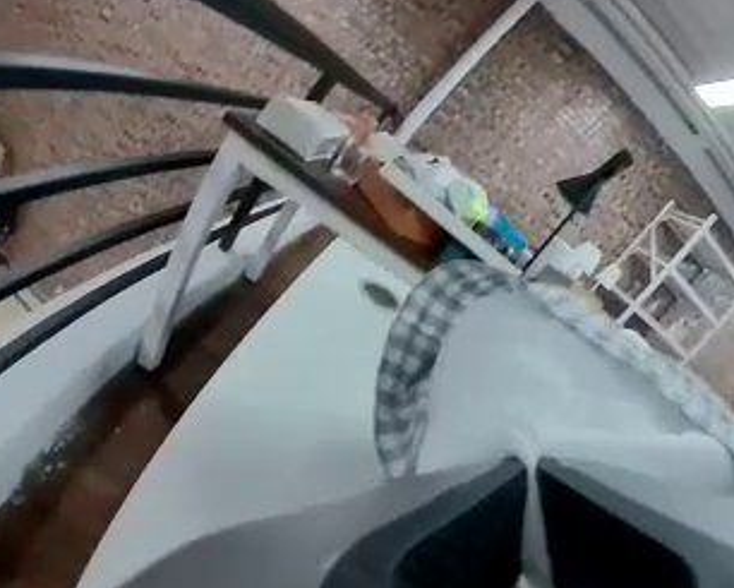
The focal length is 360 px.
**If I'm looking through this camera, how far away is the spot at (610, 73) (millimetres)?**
2188

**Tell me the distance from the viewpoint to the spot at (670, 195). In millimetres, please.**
2407

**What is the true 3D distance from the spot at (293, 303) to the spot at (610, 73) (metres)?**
3.22

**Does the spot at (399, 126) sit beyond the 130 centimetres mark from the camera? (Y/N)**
Y

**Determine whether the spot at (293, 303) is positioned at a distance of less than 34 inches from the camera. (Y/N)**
Y

